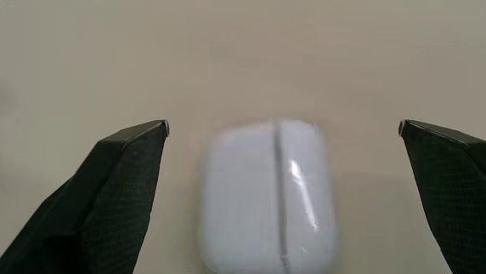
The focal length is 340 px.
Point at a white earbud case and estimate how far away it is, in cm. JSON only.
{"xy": [270, 202], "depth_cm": 9.8}
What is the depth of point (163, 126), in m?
0.094
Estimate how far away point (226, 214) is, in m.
0.097
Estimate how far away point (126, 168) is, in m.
0.070
